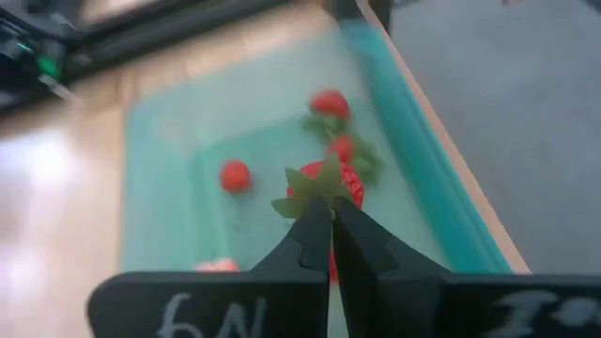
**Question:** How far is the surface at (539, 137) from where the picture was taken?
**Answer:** 899 millimeters

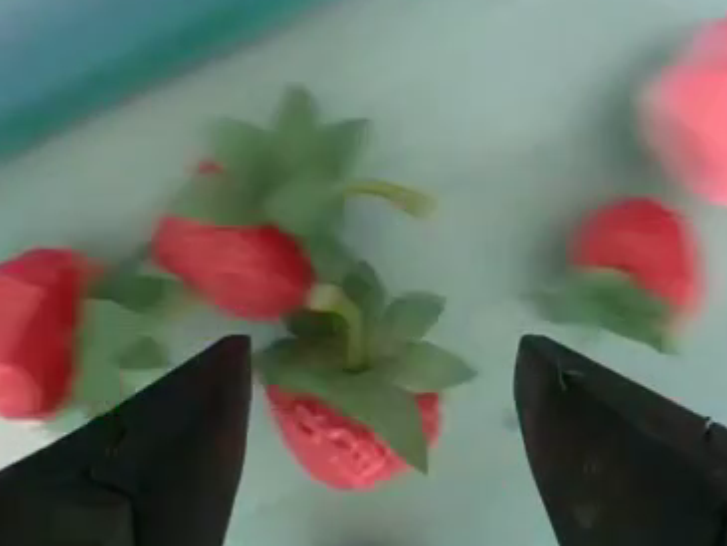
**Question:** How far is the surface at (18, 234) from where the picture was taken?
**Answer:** 134 millimeters

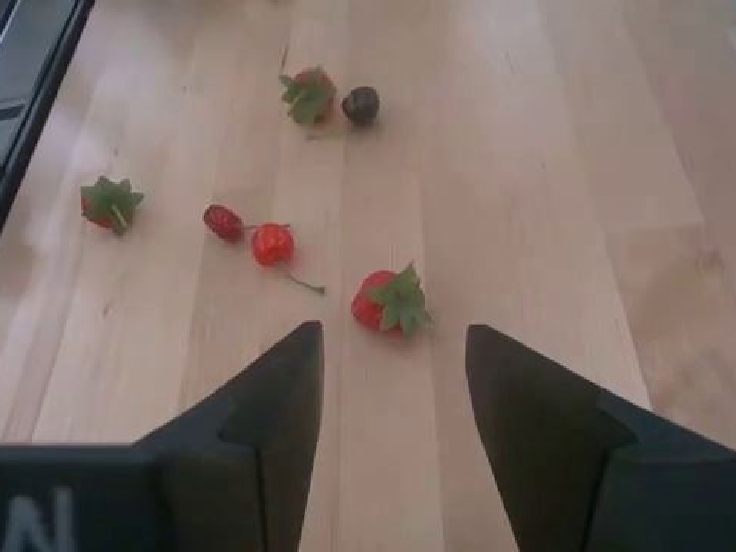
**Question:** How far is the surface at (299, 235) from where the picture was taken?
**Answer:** 304 millimeters

